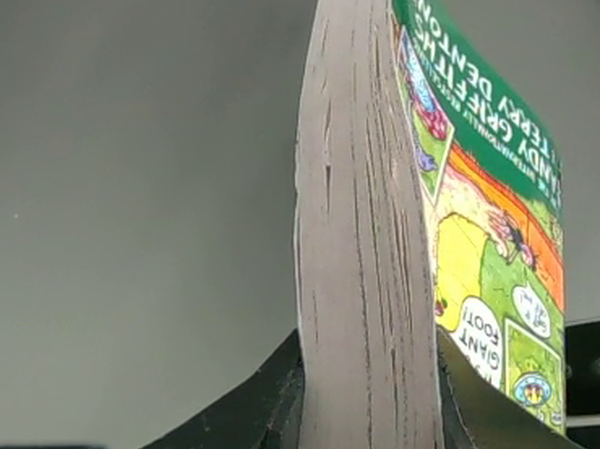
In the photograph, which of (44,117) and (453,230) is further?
(44,117)

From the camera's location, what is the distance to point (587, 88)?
49.5cm

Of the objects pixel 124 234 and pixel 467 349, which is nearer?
pixel 467 349

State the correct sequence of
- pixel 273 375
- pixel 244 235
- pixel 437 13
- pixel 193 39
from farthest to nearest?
pixel 244 235 → pixel 193 39 → pixel 437 13 → pixel 273 375

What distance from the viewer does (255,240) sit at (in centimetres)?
37.5

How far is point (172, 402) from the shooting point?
375 millimetres

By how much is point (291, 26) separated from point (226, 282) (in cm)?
14.7

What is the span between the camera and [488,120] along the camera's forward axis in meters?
0.212

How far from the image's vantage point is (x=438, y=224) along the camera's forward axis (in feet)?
0.569

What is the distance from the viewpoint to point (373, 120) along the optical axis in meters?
0.123

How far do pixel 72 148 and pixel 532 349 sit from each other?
0.747ft

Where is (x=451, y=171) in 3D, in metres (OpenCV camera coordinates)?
(0.045, -0.016, 0.186)

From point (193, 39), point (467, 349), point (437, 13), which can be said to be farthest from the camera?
point (193, 39)

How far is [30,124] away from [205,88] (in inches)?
3.34

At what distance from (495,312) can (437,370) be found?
0.286 feet

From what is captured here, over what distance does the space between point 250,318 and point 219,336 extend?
2.1 cm

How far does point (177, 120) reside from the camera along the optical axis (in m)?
0.333

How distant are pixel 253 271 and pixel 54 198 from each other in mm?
118

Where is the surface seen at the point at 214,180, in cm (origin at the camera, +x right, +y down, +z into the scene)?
(-4.5, -2.3, 35.2)

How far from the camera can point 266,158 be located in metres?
0.365

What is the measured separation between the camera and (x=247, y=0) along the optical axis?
13.19 inches

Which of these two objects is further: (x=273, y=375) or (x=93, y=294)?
(x=93, y=294)

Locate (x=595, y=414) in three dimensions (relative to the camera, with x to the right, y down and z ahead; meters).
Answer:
(0.131, 0.084, 0.263)
